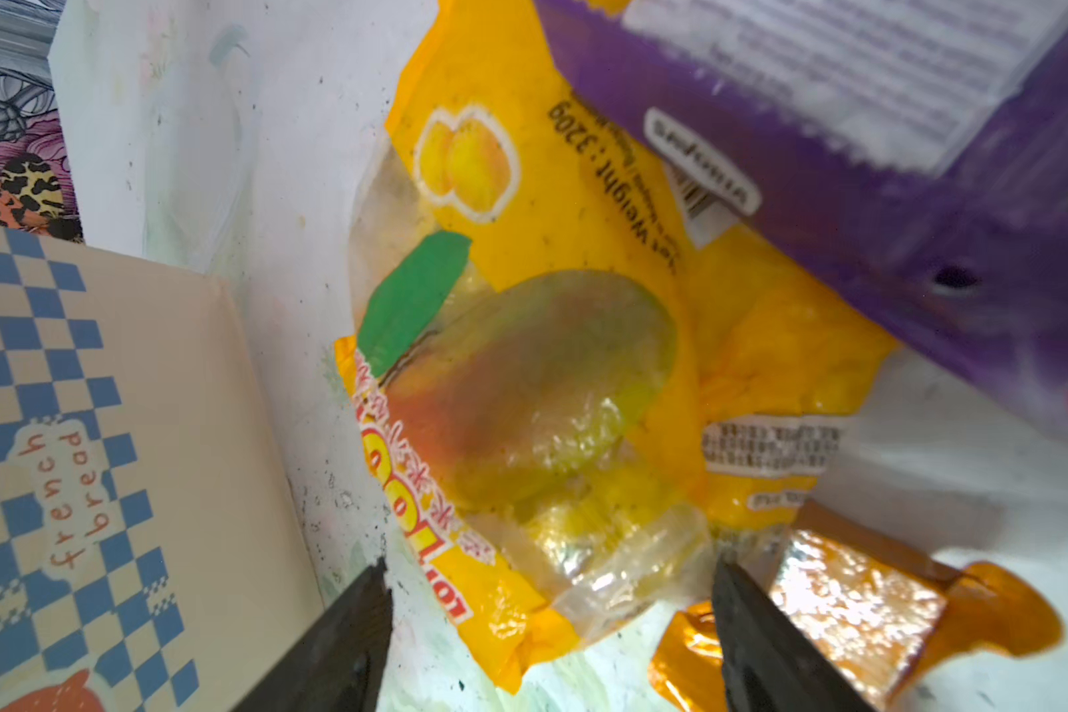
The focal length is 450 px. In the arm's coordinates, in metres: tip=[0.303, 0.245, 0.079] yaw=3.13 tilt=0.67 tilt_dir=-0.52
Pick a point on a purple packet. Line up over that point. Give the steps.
Purple packet: pixel (1011, 242)
Spot straight below the gripper: (570, 565)
Offset right in the picture: about 0.065 m
Offset up in the picture: about 0.067 m
Picture right, in the arm's axes = (cos(yaw), sin(yaw)) = (cos(3.13), sin(3.13)) = (-1.000, 0.012)
Picture up, in the arm's axes = (-sin(yaw), cos(yaw)) = (-0.012, -1.000)
Move = offset right * picture right + offset up * picture up = 0.065 * (-1.000, 0.012) + 0.067 * (-0.012, -1.000) = (-0.066, -0.066) m
New position = tip + move = (0.303, 0.245) + (-0.066, -0.066) = (0.237, 0.179) m
Distance to move = sqrt((-0.066)^2 + (-0.066)^2) = 0.093 m
Lined up already (within 0.02 m)? 0.093 >= 0.02, so no
